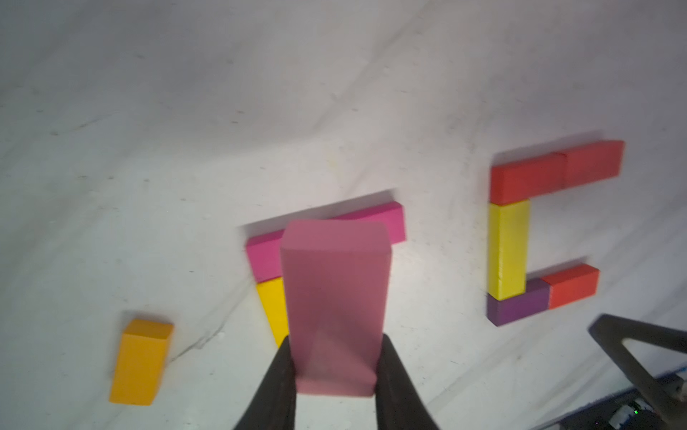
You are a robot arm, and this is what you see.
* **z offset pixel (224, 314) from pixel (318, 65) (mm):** 35
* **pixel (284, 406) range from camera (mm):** 70
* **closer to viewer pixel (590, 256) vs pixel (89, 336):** pixel (89, 336)
